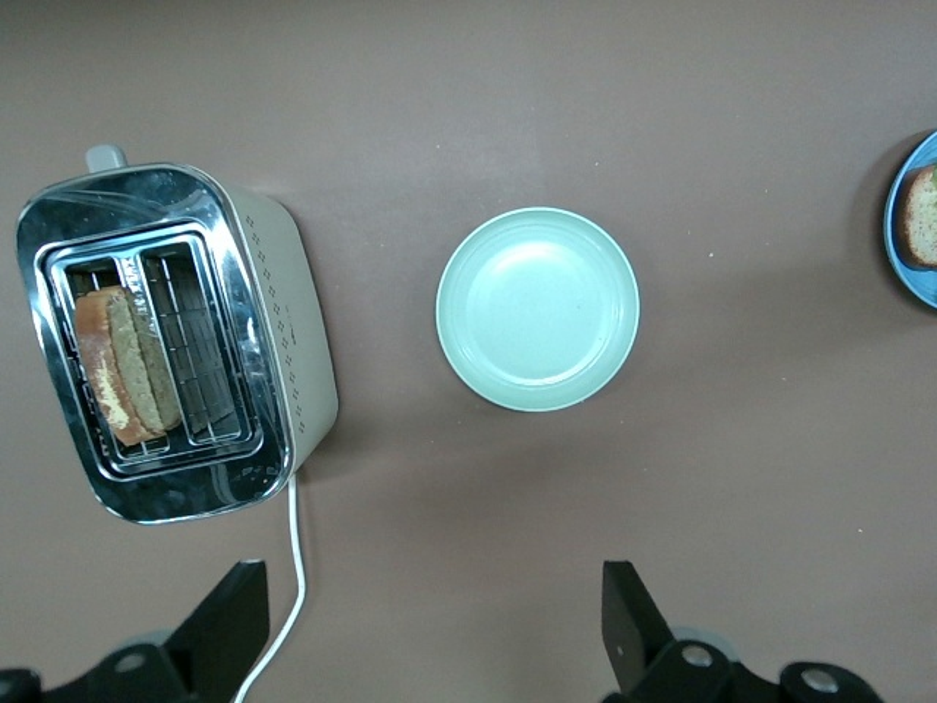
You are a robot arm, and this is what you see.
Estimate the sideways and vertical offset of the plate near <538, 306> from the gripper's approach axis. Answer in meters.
right: 0.074 and up: 0.077
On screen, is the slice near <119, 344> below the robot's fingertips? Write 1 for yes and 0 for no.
0
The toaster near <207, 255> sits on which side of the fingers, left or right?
left
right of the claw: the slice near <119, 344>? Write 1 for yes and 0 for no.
0
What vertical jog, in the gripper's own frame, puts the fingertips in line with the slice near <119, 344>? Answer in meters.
up: 0.054
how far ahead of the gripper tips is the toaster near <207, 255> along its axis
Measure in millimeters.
227
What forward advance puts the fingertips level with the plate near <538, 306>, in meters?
0.413
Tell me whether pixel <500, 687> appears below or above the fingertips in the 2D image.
below
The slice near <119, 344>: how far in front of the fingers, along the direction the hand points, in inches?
7.6
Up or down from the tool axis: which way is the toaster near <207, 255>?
up
